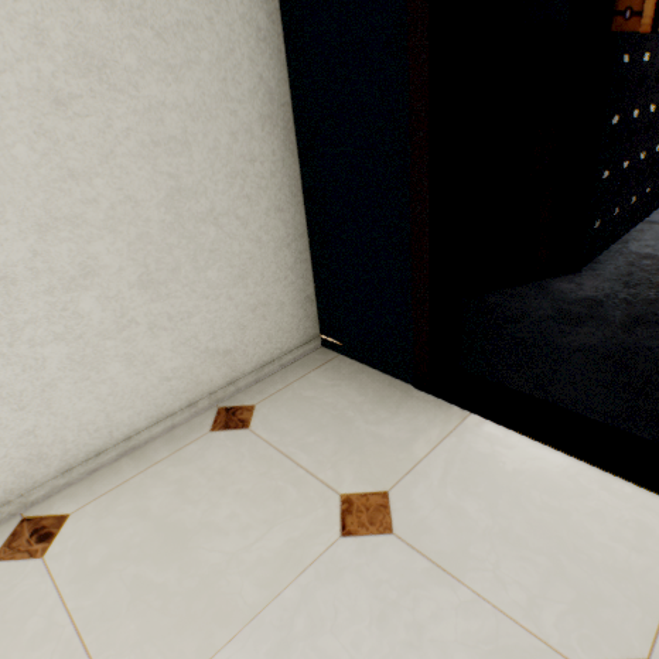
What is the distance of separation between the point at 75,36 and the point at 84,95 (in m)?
0.15

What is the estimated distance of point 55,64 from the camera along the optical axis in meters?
1.31

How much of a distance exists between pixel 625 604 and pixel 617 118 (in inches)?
106

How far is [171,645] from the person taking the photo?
44.9 inches

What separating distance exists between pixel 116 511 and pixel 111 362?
50 centimetres

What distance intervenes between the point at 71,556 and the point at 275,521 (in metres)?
0.61

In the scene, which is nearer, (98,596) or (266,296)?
(98,596)

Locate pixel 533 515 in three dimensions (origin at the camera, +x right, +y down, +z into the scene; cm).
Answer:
(62, 56, 134)

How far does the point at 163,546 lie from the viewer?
1.40 m

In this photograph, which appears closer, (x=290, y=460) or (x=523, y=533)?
(x=523, y=533)

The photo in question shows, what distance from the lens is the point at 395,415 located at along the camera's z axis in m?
1.82

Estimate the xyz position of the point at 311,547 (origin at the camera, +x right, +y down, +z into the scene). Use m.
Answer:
(-0.05, 0.64, 1.33)

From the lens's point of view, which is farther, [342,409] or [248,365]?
[248,365]

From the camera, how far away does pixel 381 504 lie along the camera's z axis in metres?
1.44

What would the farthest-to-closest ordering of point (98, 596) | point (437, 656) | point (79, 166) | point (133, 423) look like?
point (133, 423)
point (79, 166)
point (98, 596)
point (437, 656)

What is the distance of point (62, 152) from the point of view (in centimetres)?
138

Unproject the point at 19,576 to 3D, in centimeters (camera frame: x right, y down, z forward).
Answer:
(-90, 72, 137)

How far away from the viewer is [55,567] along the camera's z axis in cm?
138

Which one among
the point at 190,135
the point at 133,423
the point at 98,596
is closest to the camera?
the point at 98,596

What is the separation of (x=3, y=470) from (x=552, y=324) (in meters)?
2.42

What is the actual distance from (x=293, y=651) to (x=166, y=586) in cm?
42

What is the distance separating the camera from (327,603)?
1184 millimetres

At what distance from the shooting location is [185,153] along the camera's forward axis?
163cm
